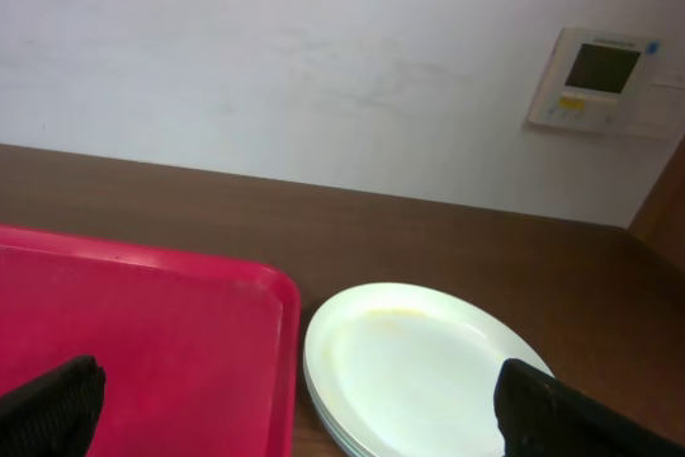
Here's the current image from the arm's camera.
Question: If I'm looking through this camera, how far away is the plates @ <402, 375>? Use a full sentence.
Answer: From the lens, the plates @ <402, 375> are about 318 millimeters away.

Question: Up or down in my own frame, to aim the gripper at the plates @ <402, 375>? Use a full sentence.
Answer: In gripper coordinates, pointing straight at the plates @ <402, 375> requires the gripper to move down.

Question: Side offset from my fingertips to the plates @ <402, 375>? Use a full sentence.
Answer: Relative to the jaws, the side-to-side position of the plates @ <402, 375> is 81 millimeters right.

